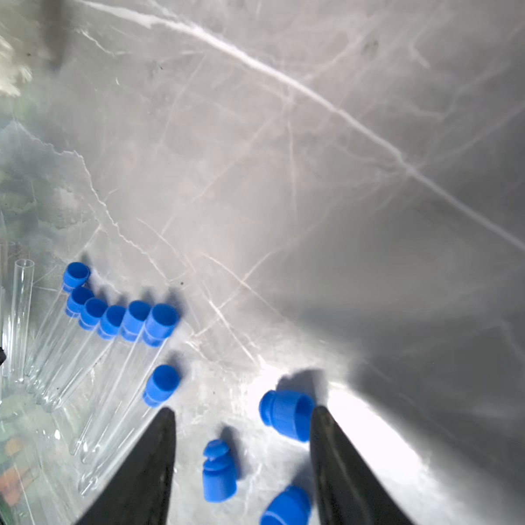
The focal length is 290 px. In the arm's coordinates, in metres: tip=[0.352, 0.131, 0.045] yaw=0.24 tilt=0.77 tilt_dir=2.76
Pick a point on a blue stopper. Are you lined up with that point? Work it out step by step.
Blue stopper: at (286, 409)
Spot straight below the gripper: (275, 393)
Gap right in the picture ≈ 0.007 m
Gap up in the picture ≈ -0.003 m
Picture right, in the arm's axes = (cos(yaw), sin(yaw)) = (cos(0.24), sin(0.24)) = (0.971, 0.238)
Picture up, in the arm's axes = (-sin(yaw), cos(yaw)) = (-0.238, 0.971)
Move = gap right · picture right + gap up · picture up = 0.007 · (0.971, 0.238) + (-0.003) · (-0.238, 0.971) = (0.008, -0.001) m
New position = tip + move = (0.352, 0.131) + (0.008, -0.001) = (0.360, 0.130) m
Length of the move = √(0.008² + (-0.001)²) = 0.008 m
Lined up (within 0.02 m)? 0.008 < 0.02, so yes
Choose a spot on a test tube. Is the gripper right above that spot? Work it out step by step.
Test tube: at (23, 267)
Spot straight below the gripper: (275, 393)
Gap right in the picture ≈ -0.299 m
Gap up in the picture ≈ 0.029 m
Picture right, in the arm's axes = (cos(yaw), sin(yaw)) = (cos(0.24), sin(0.24)) = (0.971, 0.238)
Picture up, in the arm's axes = (-sin(yaw), cos(yaw)) = (-0.238, 0.971)
Move = gap right · picture right + gap up · picture up = -0.299 · (0.971, 0.238) + 0.029 · (-0.238, 0.971) = (-0.297, -0.043) m
New position = tip + move = (0.352, 0.131) + (-0.297, -0.043) = (0.055, 0.088) m
Length of the move = √((-0.297)² + (-0.043)²) = 0.300 m
Lined up (within 0.02 m)? 0.300 ≥ 0.02, so no
